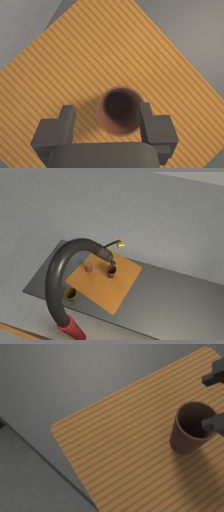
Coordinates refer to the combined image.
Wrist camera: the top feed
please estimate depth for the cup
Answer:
Approximately 0.316 m
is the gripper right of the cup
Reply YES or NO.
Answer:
NO
